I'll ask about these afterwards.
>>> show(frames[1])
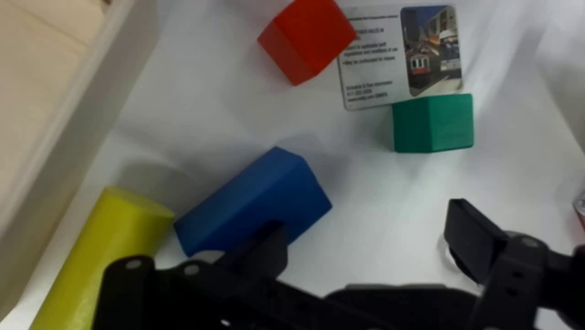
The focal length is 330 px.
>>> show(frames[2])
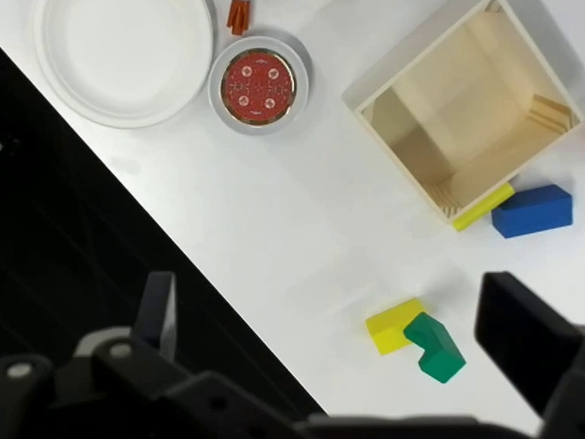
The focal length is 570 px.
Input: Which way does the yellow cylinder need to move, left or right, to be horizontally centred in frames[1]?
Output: right
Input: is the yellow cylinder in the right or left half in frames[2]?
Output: right
